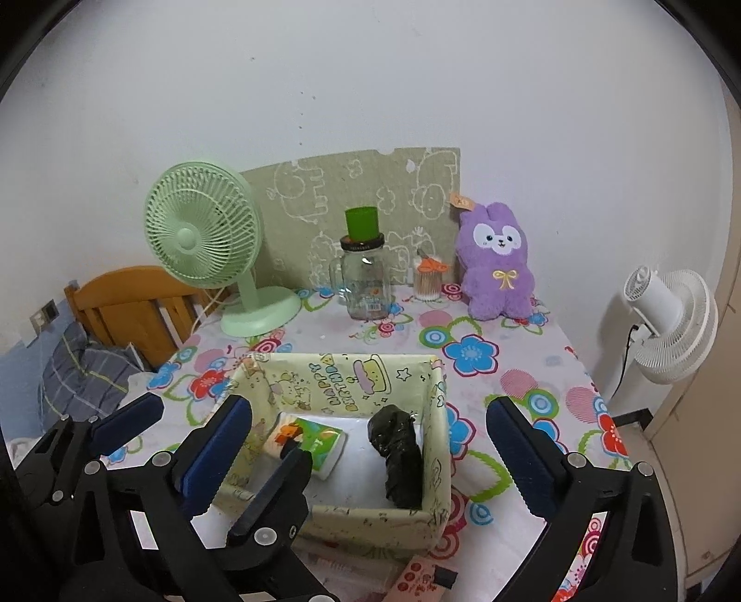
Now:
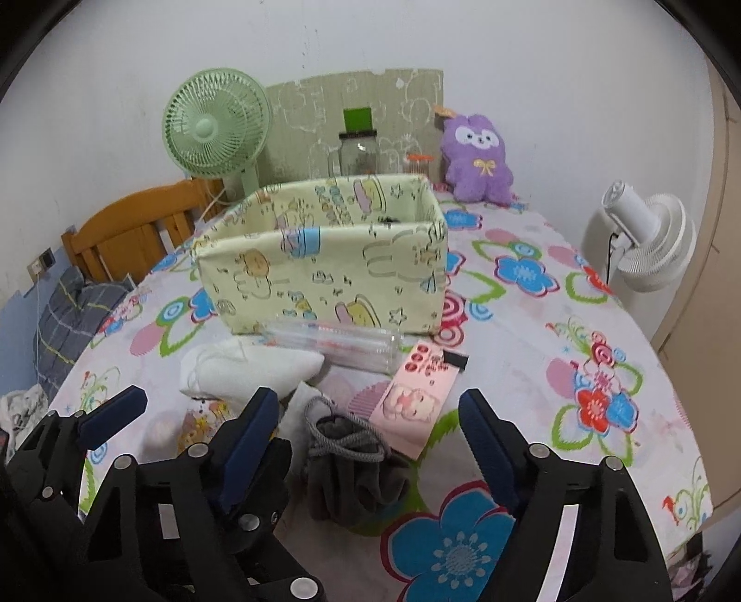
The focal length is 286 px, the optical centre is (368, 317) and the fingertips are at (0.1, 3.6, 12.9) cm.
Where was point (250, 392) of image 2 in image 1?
out of view
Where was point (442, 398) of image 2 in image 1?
out of view
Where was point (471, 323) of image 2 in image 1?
[469, 528]
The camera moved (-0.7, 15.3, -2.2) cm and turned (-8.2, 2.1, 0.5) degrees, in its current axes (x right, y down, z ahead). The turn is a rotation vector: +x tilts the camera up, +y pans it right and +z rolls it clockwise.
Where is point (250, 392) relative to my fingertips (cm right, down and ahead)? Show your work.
Same point in image 1: out of view, so can't triangulate
Depth by eye ≈ 15.6 cm
Right of the camera ≈ -7.0 cm
Down from the camera ≈ 4.5 cm
Offset = (right, down, depth) - fingertips = (-7.0, 4.5, 15.6) - (0.1, 3.6, 12.9) = (-7.1, 0.9, 2.7) cm
Is that point where the fingertips would close? no
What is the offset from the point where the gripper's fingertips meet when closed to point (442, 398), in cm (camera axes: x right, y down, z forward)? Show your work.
Same point in image 1: out of view, so can't triangulate
Depth by eye ≈ 17.6 cm
Right of the camera ≈ 4.9 cm
Down from the camera ≈ 5.3 cm
Offset = (right, down, depth) - fingertips = (4.9, 5.3, 17.6) - (0.1, 3.6, 12.9) = (4.8, 1.7, 4.7) cm
Is that point where the fingertips would close? no
